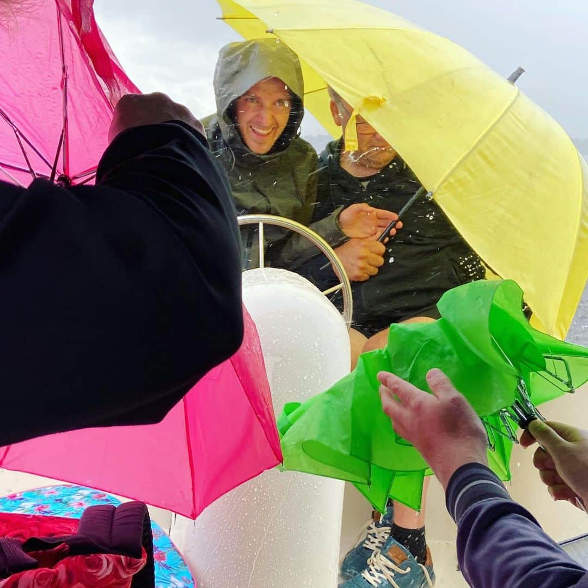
the sneaker at pixel (368, 543) z-depth - 175 centimetres
